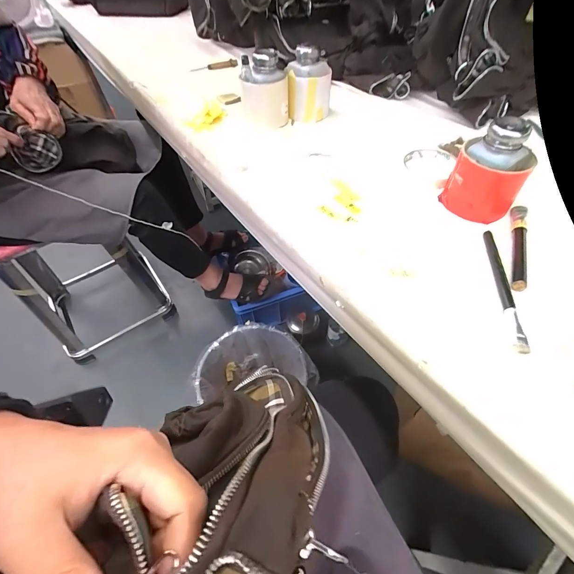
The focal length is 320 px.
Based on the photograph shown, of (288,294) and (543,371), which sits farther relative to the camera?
(288,294)

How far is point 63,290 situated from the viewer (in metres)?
1.337

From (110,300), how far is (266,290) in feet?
2.660

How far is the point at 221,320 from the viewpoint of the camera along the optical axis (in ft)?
4.204

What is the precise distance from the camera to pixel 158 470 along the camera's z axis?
161 mm

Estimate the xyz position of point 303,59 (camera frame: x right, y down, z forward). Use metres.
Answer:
(0.028, -0.376, 0.520)

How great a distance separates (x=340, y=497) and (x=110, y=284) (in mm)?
1324

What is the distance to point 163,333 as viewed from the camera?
125.8cm

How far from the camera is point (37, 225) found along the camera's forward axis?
70.6 cm

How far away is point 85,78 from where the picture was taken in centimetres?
139.2

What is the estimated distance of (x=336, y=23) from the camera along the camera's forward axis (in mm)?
691

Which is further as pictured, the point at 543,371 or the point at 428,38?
the point at 428,38

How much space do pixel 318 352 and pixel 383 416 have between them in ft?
2.068

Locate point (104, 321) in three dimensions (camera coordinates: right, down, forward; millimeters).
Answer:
(-808, 152, 1422)

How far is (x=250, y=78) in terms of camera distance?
20.41 inches

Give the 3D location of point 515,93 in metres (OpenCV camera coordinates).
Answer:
(0.386, -0.328, 0.526)

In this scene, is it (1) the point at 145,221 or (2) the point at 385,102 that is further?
(1) the point at 145,221

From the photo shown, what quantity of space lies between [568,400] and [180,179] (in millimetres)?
975

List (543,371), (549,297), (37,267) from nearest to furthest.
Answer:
(543,371), (549,297), (37,267)

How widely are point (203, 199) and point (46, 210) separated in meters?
0.939

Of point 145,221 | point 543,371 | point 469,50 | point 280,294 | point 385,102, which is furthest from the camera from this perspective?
point 280,294

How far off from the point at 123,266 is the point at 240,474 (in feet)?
3.322

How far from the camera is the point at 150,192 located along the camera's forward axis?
717 millimetres
